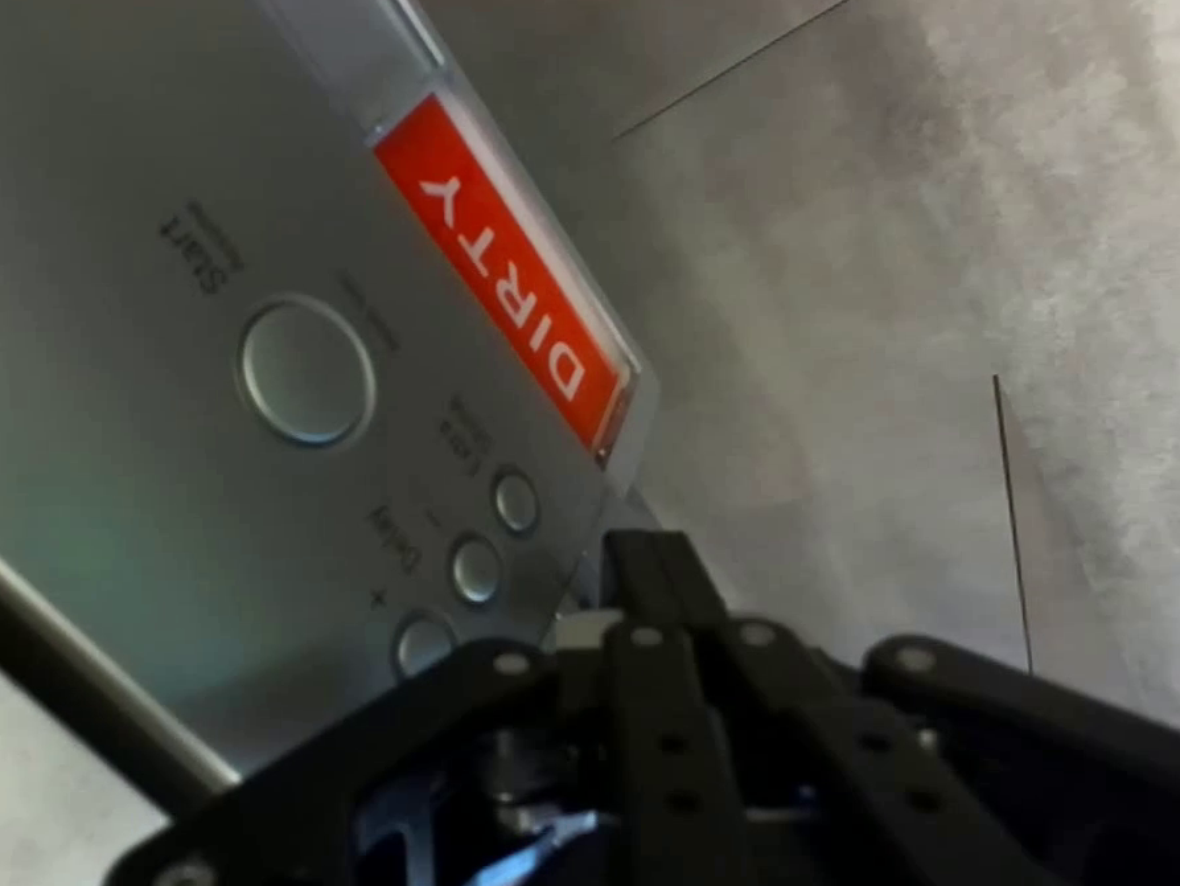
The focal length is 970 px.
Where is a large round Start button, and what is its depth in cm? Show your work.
Position in the image: (308, 372)
Endpoints: (277, 301), (334, 443)
Span in the image = √((334 − 277)² + (443 − 301)²) = 153 px
Actual span ≈ 2.1 cm
Distance from the camera = focal length × actual span / span in the image = 970 × 2.1 / 153 = 13.3 cm
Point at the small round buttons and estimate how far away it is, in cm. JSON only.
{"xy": [477, 570], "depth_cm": 15.1}
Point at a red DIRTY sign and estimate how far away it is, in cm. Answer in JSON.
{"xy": [506, 274], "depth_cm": 19.2}
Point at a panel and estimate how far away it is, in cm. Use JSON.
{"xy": [24, 188], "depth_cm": 11.4}
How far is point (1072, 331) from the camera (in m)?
0.793
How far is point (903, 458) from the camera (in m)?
0.897
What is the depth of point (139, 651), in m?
0.113
